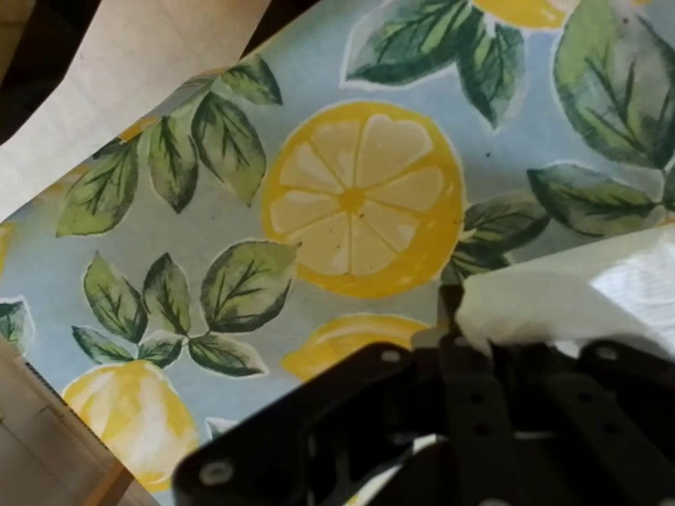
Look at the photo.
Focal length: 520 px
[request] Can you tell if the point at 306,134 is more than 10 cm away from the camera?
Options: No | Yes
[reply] Yes
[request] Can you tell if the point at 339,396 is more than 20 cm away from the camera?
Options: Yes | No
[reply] No
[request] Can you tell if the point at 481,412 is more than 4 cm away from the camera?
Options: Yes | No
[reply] Yes
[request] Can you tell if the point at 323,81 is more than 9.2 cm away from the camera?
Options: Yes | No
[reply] Yes
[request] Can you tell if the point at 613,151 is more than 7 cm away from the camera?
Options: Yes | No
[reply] Yes
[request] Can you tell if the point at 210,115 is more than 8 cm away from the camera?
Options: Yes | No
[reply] Yes
